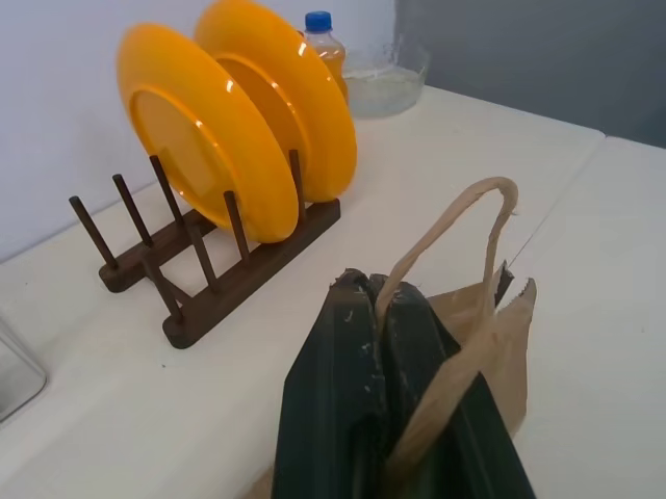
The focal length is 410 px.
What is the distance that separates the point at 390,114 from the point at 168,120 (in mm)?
371

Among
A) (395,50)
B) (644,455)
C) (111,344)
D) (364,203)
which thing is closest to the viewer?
(644,455)

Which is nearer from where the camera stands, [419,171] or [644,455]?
[644,455]

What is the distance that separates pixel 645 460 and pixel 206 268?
12.43 inches

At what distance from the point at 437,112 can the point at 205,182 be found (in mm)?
394

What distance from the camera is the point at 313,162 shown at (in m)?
0.345

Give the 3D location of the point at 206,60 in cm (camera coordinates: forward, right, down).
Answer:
(24.5, -7.5, -11.6)

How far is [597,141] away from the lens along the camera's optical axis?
0.512 metres

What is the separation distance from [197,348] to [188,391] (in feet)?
0.117

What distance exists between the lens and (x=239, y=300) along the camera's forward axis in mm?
349

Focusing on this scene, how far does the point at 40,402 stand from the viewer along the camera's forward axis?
11.73 inches

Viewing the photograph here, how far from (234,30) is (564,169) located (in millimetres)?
383

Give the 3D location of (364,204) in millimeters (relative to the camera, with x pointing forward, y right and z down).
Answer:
(440, 35, -52)

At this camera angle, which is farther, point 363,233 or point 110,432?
point 363,233

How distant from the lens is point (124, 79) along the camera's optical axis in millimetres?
294

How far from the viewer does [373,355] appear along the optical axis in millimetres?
66

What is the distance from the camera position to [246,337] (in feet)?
1.078

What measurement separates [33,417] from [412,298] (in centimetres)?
32.9

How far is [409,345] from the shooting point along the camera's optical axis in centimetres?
6.9

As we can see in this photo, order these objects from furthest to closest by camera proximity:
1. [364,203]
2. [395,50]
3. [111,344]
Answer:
[395,50] > [364,203] > [111,344]

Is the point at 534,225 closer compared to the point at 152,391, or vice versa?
the point at 152,391

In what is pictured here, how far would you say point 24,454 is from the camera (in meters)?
0.272

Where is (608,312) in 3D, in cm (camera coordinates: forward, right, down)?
(32.0, 21.7, 4.6)
